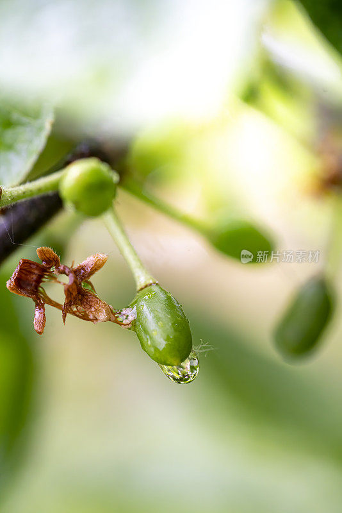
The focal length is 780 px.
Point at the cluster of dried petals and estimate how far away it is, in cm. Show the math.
Location: (73, 289)
Edges: (15, 270), (130, 321)
Apparent size = sqrt((130 - 15)^2 + (321 - 270)^2) = 126 px
Real size: about 1.4 cm
Depth = focal length * real size / apparent size = 780 * 1.4 / 126 = 8.7 cm
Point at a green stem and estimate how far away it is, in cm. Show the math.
Location: (164, 207)
Edges: (120, 183), (209, 231)
Apparent size = sqrt((209 - 120)^2 + (231 - 183)^2) = 101 px
Real size: about 1.5 cm
Depth = focal length * real size / apparent size = 780 * 1.5 / 101 = 11.6 cm
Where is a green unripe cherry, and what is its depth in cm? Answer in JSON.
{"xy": [161, 326], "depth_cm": 8.2}
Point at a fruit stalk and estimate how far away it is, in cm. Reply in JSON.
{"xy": [127, 250], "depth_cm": 9.2}
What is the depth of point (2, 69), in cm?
11.2
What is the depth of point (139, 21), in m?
0.114
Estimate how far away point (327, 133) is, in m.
0.157
